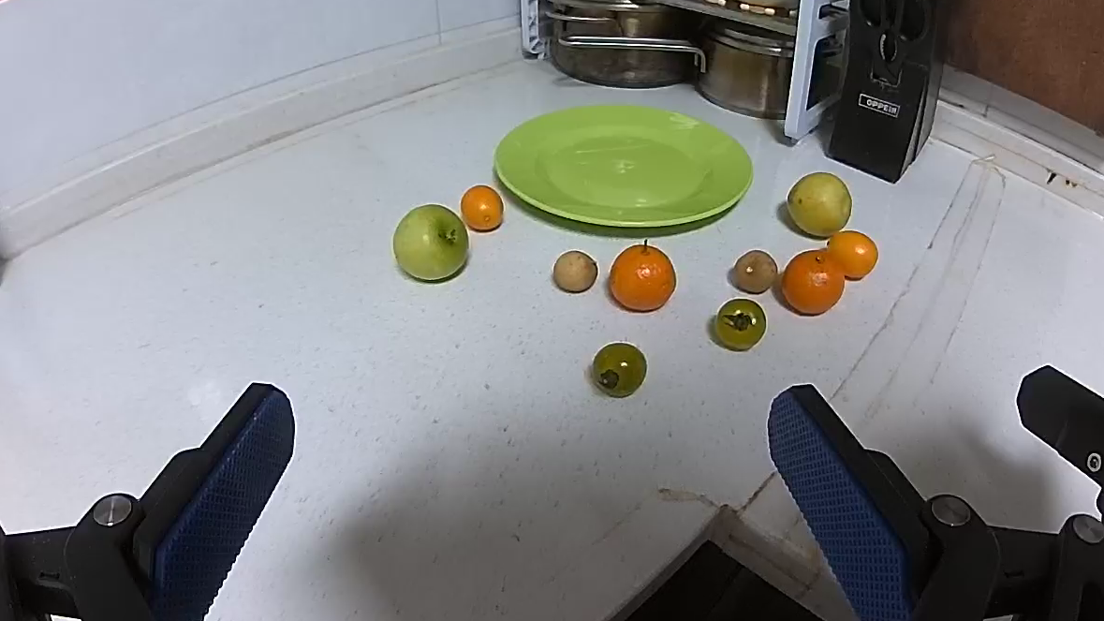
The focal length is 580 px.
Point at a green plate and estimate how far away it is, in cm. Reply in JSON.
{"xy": [612, 166], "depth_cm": 50.8}
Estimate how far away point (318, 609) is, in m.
0.20
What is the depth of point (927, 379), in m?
0.28
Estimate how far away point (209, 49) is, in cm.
51.6
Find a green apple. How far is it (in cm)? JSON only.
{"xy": [431, 242], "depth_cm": 36.1}
